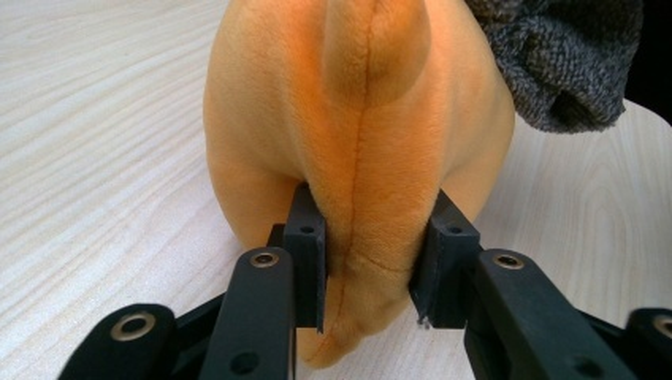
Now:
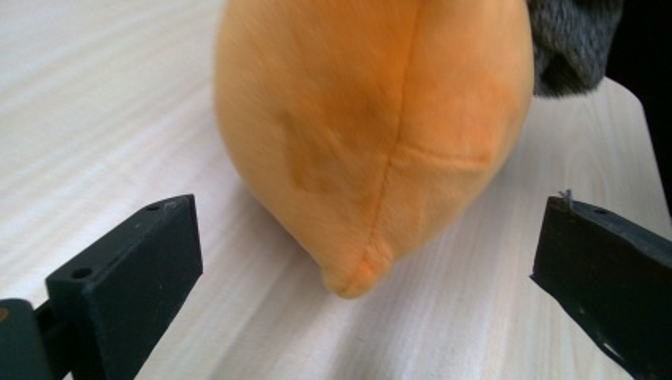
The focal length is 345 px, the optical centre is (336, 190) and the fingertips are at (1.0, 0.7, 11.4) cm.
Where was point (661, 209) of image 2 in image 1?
out of view
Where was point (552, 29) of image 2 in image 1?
[553, 67]
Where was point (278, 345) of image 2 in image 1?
out of view
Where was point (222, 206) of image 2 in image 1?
[214, 250]
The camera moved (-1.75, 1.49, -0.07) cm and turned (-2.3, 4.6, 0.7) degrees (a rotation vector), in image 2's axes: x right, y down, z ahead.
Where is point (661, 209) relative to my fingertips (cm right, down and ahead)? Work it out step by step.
Same point in image 1: out of view, so can't triangulate
Estimated depth: about 23.9 cm
Right of the camera: about 22.8 cm
Down from the camera: about 1.4 cm
Offset = (right, down, depth) - fingertips = (22.8, 1.4, 23.9) - (1.0, 0.7, 11.4) = (21.8, 0.7, 12.5) cm
Between the fingers? no
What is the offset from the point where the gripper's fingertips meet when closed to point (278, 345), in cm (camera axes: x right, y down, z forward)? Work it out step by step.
Same point in image 1: out of view, so can't triangulate
Estimated depth: about 12.3 cm
Right of the camera = (x - centre x) * depth / focal length = (278 - 336) * 12.3 / 345 = -2.1 cm
Down from the camera = (y - centre y) * depth / focal length = (345 - 190) * 12.3 / 345 = 5.5 cm
Offset = (right, down, depth) - fingertips = (-2.1, 5.5, 12.3) - (1.0, 0.7, 11.4) = (-3.1, 4.8, 0.9) cm
Between the fingers? no
